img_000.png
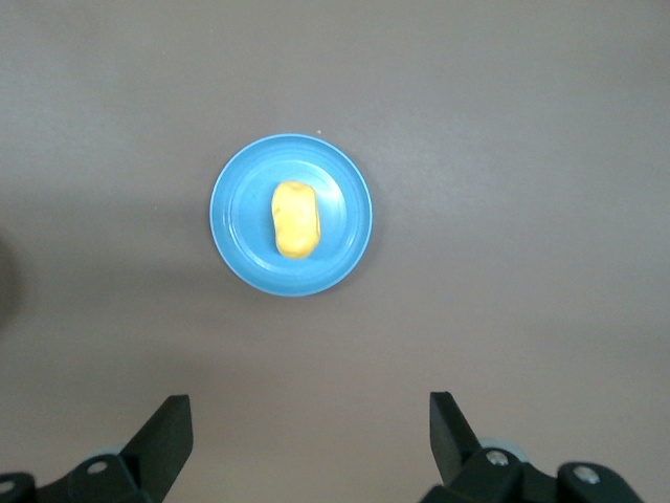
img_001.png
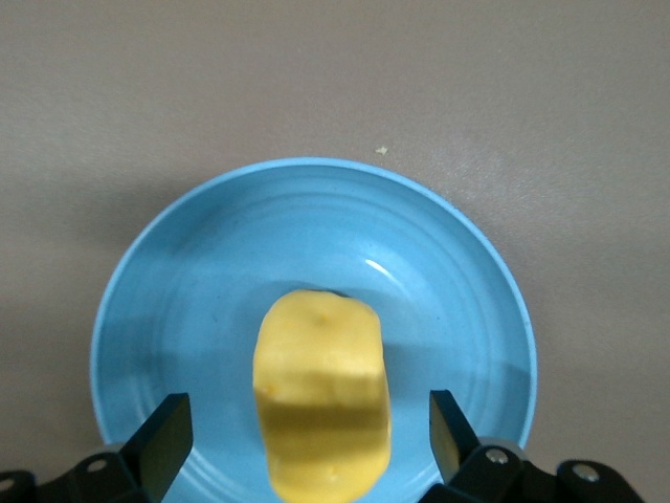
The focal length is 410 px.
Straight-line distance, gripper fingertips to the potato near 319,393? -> About 0.5 inches.
